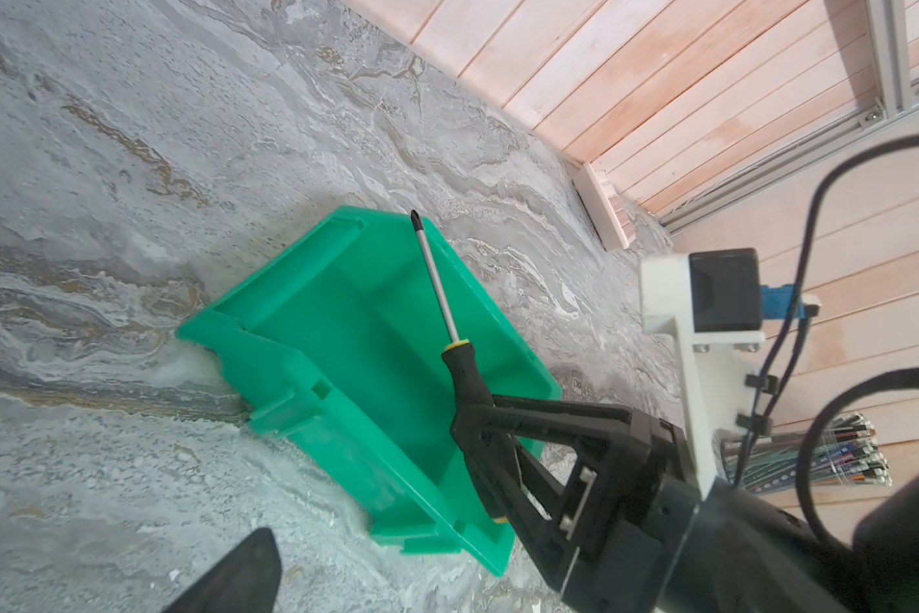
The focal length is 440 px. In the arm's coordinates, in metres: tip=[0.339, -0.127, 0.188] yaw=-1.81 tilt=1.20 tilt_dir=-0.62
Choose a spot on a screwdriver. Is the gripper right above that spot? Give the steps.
Screwdriver: pixel (454, 361)
Going straight down, the gripper lands at: (240, 568)
Gap right in the image ≈ 0.046 m
Gap up in the image ≈ 0.079 m
Image right, in the arm's axes = (cos(yaw), sin(yaw)) = (cos(-1.81), sin(-1.81)) = (-0.237, -0.972)
Image up, in the arm's axes = (-sin(yaw), cos(yaw)) = (0.972, -0.237)
Move = gap right * image right + gap up * image up = 0.046 * (-0.237, -0.972) + 0.079 * (0.972, -0.237) = (0.066, -0.063) m
Target = tip + move = (0.339, -0.127) + (0.066, -0.063) = (0.405, -0.190) m
Distance to move = sqrt(0.066^2 + (-0.063)^2) = 0.091 m
Lined up (within 0.02 m)? 0.091 >= 0.02, so no
